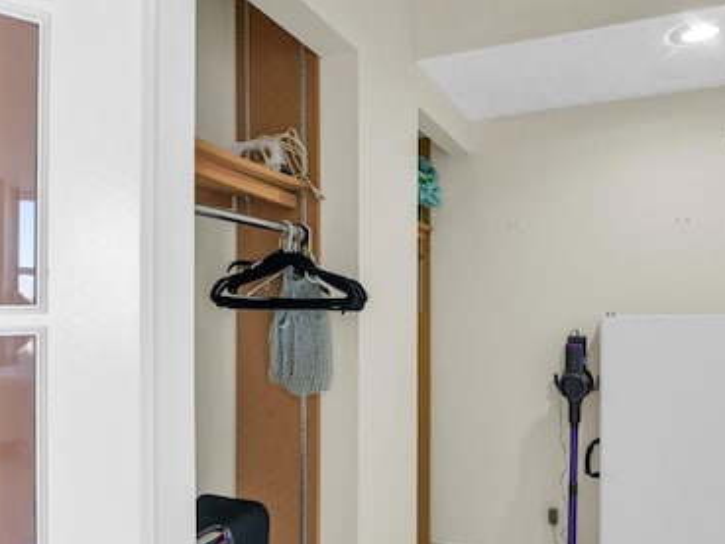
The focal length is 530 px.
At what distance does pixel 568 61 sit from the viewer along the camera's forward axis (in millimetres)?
2383

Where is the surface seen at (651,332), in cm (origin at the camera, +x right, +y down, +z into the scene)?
(137, 30, 252)

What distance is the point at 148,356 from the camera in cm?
71

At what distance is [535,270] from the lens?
288 cm

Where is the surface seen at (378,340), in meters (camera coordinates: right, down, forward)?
(0.05, 0.25, 1.89)

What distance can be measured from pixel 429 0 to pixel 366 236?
115 cm

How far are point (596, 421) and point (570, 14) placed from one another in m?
1.86

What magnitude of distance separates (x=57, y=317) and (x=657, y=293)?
2.68 metres

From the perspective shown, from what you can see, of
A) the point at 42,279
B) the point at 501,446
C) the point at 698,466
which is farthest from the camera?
the point at 501,446

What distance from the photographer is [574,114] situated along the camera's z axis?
2.87 metres

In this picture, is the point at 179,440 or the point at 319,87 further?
the point at 319,87

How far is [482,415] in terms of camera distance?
9.58ft

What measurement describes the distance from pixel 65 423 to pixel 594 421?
261 centimetres

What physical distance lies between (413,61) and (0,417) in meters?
2.09

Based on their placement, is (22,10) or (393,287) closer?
(22,10)

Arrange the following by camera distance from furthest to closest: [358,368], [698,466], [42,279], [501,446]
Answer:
[501,446] → [698,466] → [358,368] → [42,279]

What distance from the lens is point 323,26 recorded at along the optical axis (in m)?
1.66

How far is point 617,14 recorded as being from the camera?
2070 mm

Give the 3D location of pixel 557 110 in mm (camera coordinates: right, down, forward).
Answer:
(1018, -829, 2897)

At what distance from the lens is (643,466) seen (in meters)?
2.42

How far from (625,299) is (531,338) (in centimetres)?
50

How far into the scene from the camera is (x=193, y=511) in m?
0.76

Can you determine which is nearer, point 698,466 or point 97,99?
point 97,99
